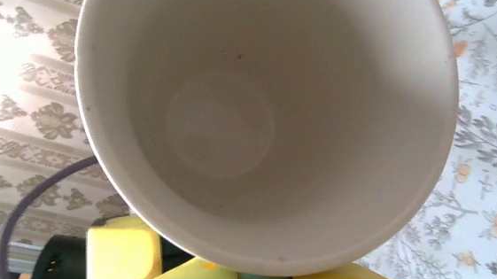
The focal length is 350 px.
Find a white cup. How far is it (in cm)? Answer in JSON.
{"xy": [267, 74], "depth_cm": 13.5}
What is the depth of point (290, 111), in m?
0.14
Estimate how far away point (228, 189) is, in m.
0.12
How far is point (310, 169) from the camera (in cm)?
11.4
